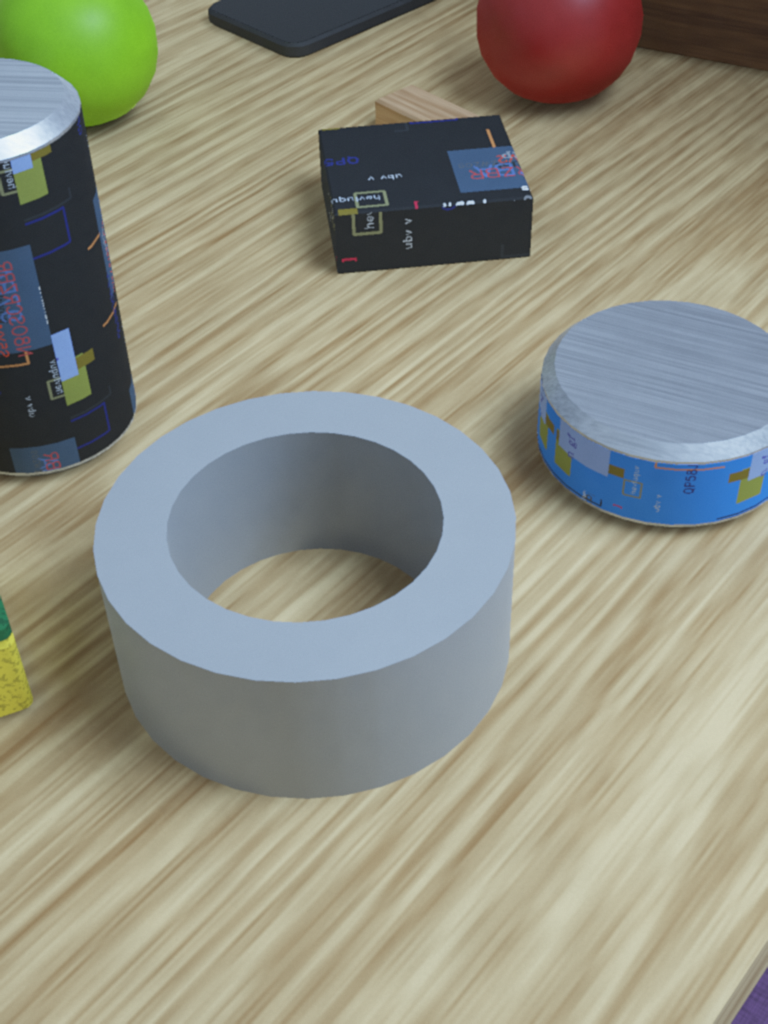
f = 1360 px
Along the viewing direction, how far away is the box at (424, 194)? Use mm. Roughly 540 mm
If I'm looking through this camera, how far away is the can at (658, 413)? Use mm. Roughly 425 mm
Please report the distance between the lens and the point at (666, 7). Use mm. Roughly 674 mm
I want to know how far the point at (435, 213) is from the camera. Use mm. Roughly 537 mm
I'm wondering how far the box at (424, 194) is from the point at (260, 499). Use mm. Roughly 183 mm
